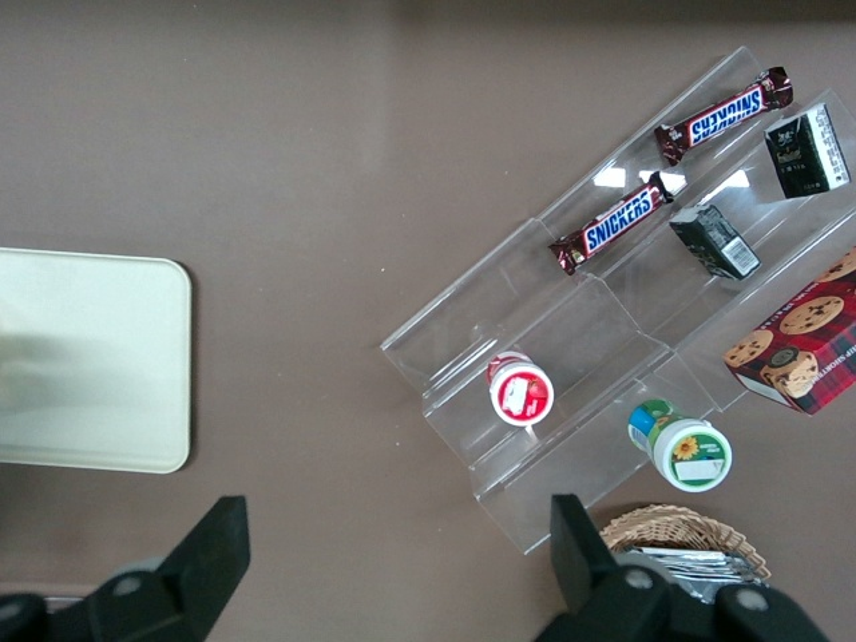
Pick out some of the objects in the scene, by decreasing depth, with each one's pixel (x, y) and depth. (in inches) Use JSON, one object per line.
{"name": "wicker basket", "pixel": [654, 526], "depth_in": 23.4}
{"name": "chocolate bar", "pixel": [571, 250], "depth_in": 20.8}
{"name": "chocolate bar", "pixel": [704, 230], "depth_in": 19.1}
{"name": "white jar with red lid", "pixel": [520, 392], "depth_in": 16.3}
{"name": "white jar with green label", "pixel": [689, 452], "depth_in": 14.8}

